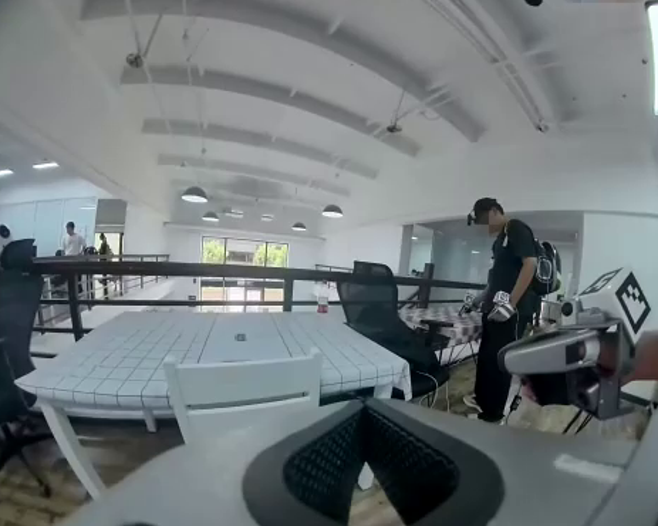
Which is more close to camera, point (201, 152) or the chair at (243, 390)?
The chair at (243, 390).
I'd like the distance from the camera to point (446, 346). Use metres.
1.17 m.
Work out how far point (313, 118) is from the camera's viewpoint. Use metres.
3.71 m.
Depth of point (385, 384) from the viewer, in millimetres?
652 mm.
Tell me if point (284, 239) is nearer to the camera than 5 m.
No.
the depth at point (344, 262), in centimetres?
591 cm.
